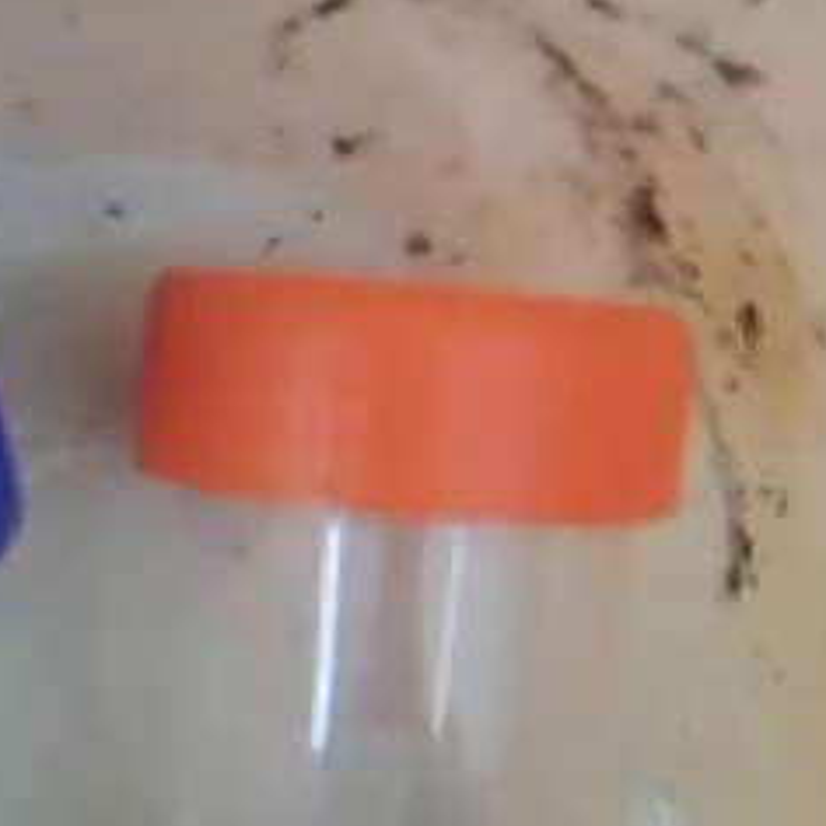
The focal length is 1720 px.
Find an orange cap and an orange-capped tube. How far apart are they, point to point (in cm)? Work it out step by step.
Orange cap: pixel (393, 397), depth: about 8.8 cm
Orange-capped tube: pixel (393, 498), depth: about 8.9 cm
Difference in the image plane: about 0.5 cm
Depth difference = 8.9 - 8.8 = 0.1 cm
Total distance = sqrt(difference in the image plane^2 + depth difference^2) = sqrt(0.5^2 + 0.1^2) = 0.5 cm
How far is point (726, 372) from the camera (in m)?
0.126
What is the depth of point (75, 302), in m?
0.112
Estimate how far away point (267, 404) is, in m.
0.090
